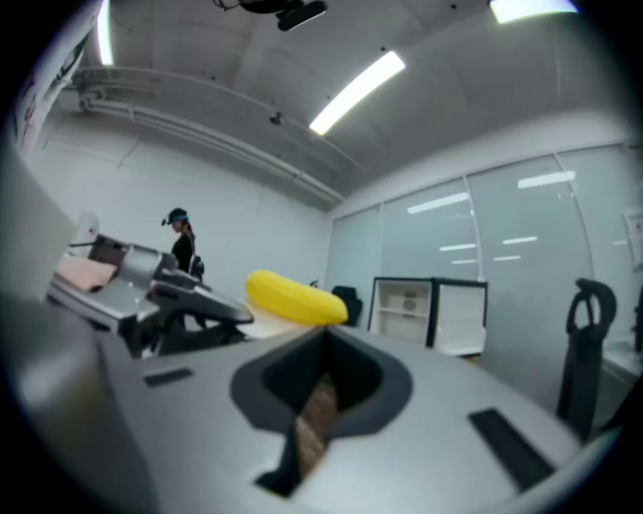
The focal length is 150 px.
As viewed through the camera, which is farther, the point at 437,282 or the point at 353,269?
the point at 353,269

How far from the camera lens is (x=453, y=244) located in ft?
3.90

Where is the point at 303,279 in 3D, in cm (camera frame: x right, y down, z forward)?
(-36.0, 44.4, 258.3)

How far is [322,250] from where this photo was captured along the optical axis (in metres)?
2.86

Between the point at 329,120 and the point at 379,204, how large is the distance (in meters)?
1.29

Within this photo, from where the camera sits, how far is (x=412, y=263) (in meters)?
1.48

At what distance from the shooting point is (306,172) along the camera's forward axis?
2560 mm

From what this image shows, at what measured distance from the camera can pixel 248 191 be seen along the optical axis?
85.29 inches

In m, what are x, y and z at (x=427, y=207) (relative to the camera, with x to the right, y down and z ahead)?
(1.145, -0.521, 1.462)

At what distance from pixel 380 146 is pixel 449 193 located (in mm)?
1252

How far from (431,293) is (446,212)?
108.7 cm

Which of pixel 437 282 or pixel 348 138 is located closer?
pixel 437 282

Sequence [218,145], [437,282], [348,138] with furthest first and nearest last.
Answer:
[348,138]
[218,145]
[437,282]

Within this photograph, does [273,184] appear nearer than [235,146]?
No

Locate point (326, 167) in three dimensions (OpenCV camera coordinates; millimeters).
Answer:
(26, -1765, 2827)

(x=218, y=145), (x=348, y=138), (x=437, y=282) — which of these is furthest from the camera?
(x=348, y=138)

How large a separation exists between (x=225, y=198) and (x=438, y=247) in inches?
109.95

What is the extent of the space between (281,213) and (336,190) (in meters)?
1.23

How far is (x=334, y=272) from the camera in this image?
2445mm

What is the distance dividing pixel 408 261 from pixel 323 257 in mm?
1633

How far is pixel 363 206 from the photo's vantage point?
2241 millimetres

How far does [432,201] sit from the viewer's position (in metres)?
1.42

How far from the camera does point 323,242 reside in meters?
2.90
